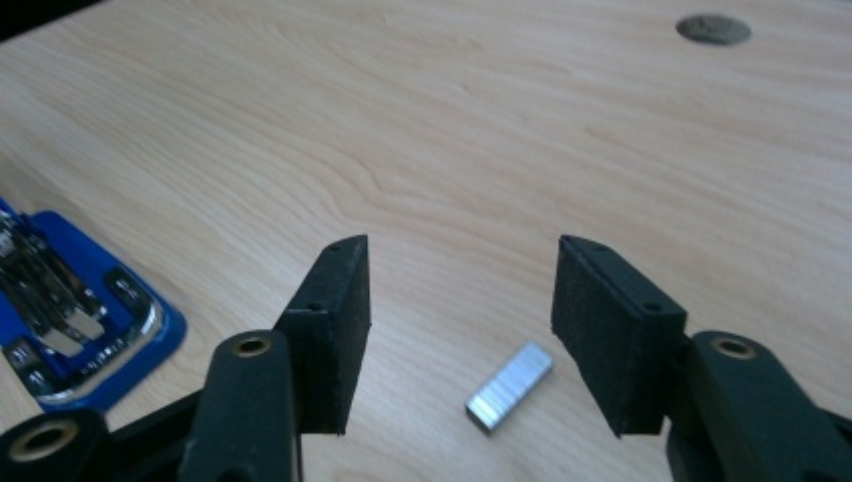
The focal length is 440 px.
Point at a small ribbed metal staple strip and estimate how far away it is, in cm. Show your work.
Position in the image: (509, 386)
Edge pixels: (475, 420), (543, 352)
Size in the image = sqrt((543 - 475)^2 + (420 - 352)^2) = 96 px
Actual size ≈ 3.6 cm
Depth = focal length * actual size / size in the image = 440 * 3.6 / 96 = 16.5 cm
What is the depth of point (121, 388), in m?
0.175
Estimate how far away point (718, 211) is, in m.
0.209
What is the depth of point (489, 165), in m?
0.245
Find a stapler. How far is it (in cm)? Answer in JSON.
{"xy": [69, 310], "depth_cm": 17.0}
